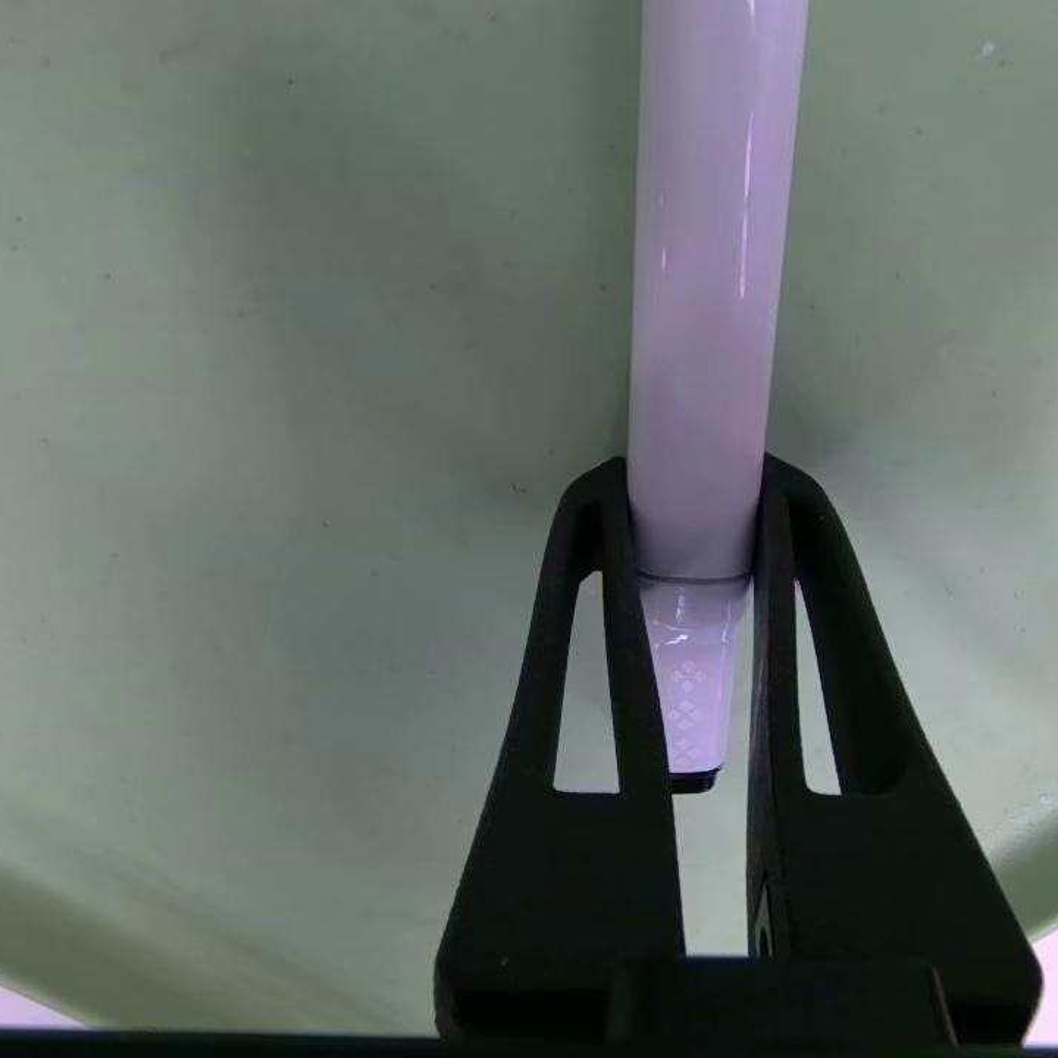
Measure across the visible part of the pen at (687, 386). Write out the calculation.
Physical size ≈ 1.5 cm
Endpoints: (631, 382), (769, 392)
Apparent size = sqrt((769 - 631)^2 + (392 - 382)^2) = 138 px
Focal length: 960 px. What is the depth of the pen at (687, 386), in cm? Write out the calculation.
Distance from the camera = focal length * physical size / apparent size = 960 * 1.5 / 138 = 10.4 cm
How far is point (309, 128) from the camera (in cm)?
9.7
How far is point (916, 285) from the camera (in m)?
0.11
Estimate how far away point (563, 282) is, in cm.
10.6
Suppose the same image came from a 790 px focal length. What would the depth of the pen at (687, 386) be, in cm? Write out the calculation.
Distance from the camera = focal length * physical size / apparent size = 790 * 1.5 / 138 = 8.6 cm
